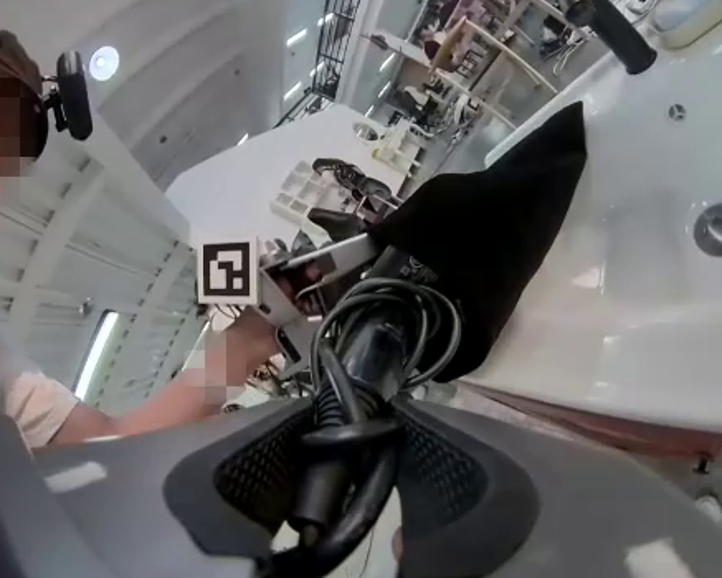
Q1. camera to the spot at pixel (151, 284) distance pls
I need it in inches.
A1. The depth is 106.4 inches.

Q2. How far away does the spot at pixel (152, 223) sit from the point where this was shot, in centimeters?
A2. I'd estimate 221.6 centimeters.

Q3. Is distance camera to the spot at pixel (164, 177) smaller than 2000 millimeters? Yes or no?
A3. No

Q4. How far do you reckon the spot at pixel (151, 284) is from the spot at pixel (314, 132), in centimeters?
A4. Straight line: 368.8 centimeters.

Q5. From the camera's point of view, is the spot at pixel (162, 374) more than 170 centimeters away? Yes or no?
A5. Yes

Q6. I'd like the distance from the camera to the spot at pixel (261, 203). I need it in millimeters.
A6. Maybe 3453 millimeters.

